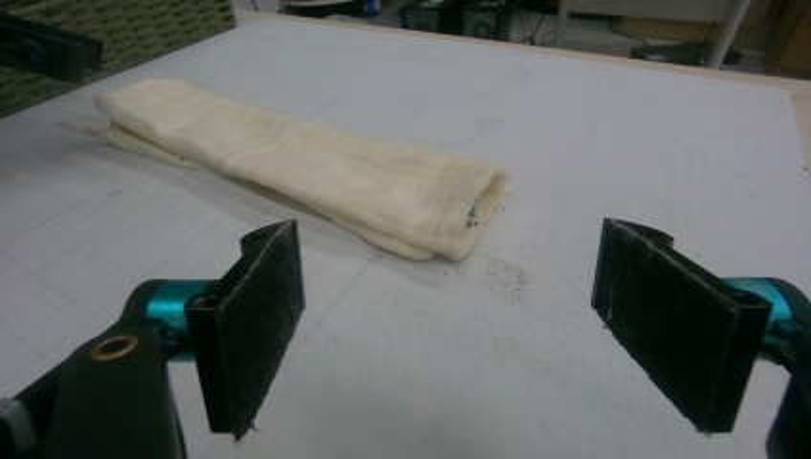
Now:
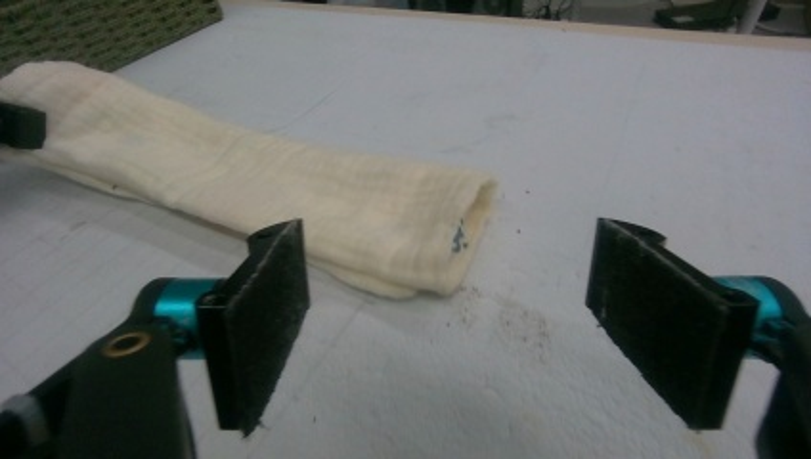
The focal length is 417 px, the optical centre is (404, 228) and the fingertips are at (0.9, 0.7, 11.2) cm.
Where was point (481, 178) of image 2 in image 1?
[494, 169]
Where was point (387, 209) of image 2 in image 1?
[413, 188]
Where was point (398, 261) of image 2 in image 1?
[421, 228]
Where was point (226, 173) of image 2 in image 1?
[276, 148]
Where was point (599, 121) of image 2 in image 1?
[573, 128]
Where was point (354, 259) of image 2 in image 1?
[384, 222]
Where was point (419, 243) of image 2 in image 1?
[439, 216]
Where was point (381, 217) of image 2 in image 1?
[408, 193]
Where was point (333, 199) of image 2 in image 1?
[368, 176]
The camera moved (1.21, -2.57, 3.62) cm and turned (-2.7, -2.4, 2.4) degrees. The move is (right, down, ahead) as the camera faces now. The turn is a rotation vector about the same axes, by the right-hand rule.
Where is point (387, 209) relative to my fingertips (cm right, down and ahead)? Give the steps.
In image 1: (413, 188)
Lens distortion: small
Corrected for the turn = (413, 188) rotated by (2.7, 2.4, -2.4) degrees = (428, 167)
Parallax in y = 167 - 209 = -42 px
Pixels from centre = 167 - 228 = -61 px
Depth = (focal length * move down - pixels from centre * move ahead) / parallax = (417 * (-2.57) - (-61) * 3.62) / (-42) = (-1071.69 - (-220.82)) / (-42) = -850.87 / (-42) = 20.3 cm
Right of the camera = (x - centre x) * depth / focal length = (387 - 404) * 20.3 / 417 = -0.8 cm
Down from the camera = (y - centre y) * depth / focal length = (209 - 228) * 20.3 / 417 = -0.9 cm
Offset = (right, down, depth) - fingertips = (-0.8, -0.9, 20.3) - (0.9, 0.7, 11.2) = (-1.7, -1.6, 9.1) cm
Between the fingers? no
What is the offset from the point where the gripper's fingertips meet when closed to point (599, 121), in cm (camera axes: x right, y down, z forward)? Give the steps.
In image 1: (573, 128)
Lens distortion: small
Corrected for the turn = (573, 128) rotated by (2.7, 2.4, -2.4) degrees = (591, 97)
Parallax in y = 97 - 121 = -24 px
Pixels from centre = 97 - 228 = -131 px
Depth = (focal length * move down - pixels from centre * move ahead) / parallax = (417 * (-2.57) - (-131) * 3.62) / (-24) = (-1071.69 - (-474.22)) / (-24) = -597.47 / (-24) = 24.9 cm
Right of the camera = (x - centre x) * depth / focal length = (599 - 404) * 24.9 / 417 = 11.6 cm
Down from the camera = (y - centre y) * depth / focal length = (121 - 228) * 24.9 / 417 = -6.4 cm
Offset = (right, down, depth) - fingertips = (11.6, -6.4, 24.9) - (0.9, 0.7, 11.2) = (10.7, -7.1, 13.7) cm
Between the fingers? no
